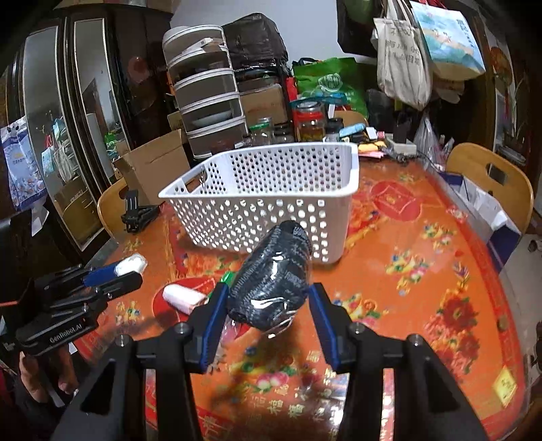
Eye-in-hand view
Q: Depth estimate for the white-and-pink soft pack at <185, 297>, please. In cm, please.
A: About 25.5cm
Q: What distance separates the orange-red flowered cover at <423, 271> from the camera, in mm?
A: About 233mm
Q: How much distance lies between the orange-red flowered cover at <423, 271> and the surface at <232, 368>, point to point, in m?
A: About 0.282m
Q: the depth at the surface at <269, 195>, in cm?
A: About 22.2cm
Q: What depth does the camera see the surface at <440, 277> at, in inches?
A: About 8.5in
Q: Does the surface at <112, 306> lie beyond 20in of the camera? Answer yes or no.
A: No
